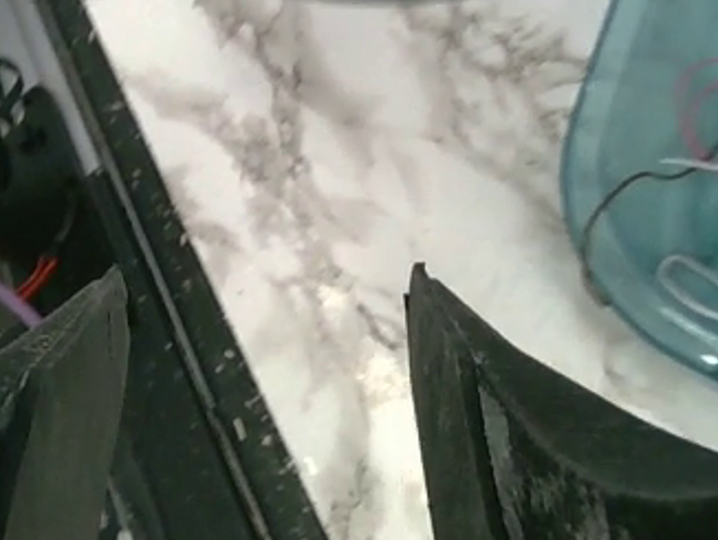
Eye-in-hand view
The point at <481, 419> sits 3.7 in from the camera.
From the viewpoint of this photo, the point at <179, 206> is 19.7 in away.
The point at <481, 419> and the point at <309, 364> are 13.6 in apart.
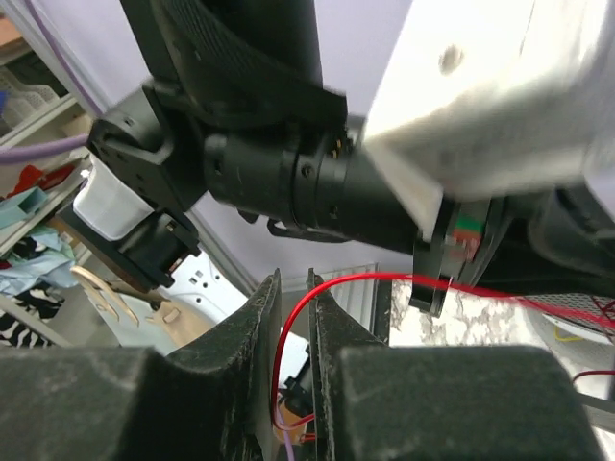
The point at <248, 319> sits 3.8 in from the camera.
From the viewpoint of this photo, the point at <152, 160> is 6.9 in away.
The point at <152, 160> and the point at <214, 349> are 5.0 in apart.
